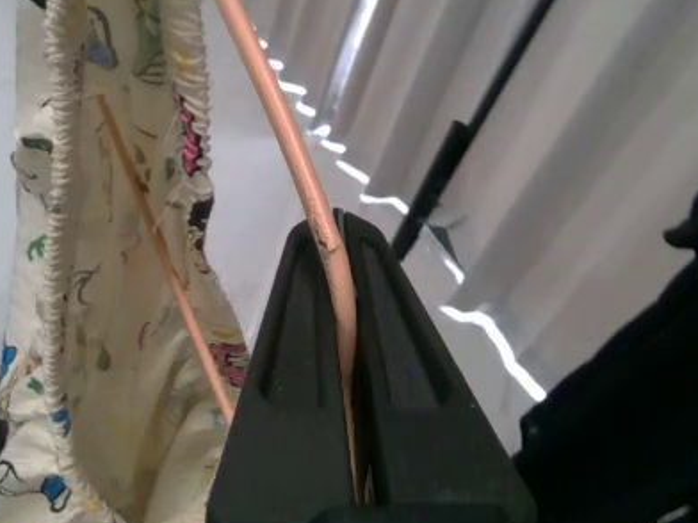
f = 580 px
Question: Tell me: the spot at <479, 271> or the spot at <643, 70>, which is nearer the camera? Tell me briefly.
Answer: The spot at <643, 70> is closer.

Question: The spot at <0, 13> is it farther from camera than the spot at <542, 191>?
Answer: yep

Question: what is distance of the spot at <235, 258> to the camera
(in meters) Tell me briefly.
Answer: Approximately 1.59 m.

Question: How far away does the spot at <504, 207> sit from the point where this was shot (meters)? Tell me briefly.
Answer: Depth: 1.60 m.

